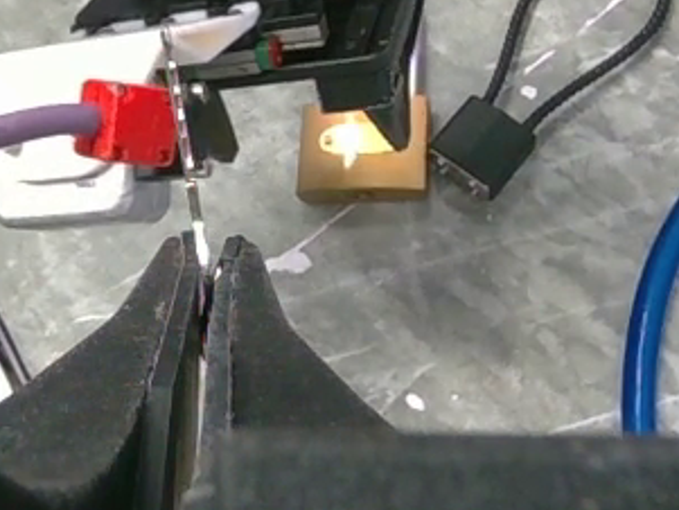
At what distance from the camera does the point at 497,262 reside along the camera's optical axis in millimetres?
411

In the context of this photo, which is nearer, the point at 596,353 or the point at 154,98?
the point at 154,98

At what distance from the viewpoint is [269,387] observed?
0.292 feet

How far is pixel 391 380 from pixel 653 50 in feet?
0.59

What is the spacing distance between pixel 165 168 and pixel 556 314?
212 millimetres

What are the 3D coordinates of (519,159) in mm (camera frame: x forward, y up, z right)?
(413, 41, 74)

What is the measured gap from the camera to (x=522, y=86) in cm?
43.4

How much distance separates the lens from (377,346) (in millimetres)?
411

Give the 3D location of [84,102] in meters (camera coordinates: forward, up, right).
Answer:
(0.214, 0.034, -0.057)

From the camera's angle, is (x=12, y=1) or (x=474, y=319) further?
(x=12, y=1)

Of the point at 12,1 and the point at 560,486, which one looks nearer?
the point at 560,486

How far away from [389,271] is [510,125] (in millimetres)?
79

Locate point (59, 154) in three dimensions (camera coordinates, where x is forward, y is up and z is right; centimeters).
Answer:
(23.0, 2.4, -6.7)

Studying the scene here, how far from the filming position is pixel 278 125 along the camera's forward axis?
458 mm

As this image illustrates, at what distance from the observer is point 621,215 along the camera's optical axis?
15.94 inches

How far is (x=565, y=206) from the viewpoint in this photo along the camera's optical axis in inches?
16.21

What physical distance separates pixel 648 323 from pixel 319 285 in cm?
13.2

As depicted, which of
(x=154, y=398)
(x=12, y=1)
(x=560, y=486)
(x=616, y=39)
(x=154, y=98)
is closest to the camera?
(x=560, y=486)

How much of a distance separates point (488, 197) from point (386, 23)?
0.469 feet

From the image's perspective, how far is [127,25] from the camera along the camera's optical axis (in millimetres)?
281

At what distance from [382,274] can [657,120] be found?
130 mm

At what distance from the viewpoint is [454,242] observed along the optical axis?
0.42 m

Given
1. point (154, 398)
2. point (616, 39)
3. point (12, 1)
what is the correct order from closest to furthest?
point (154, 398), point (616, 39), point (12, 1)
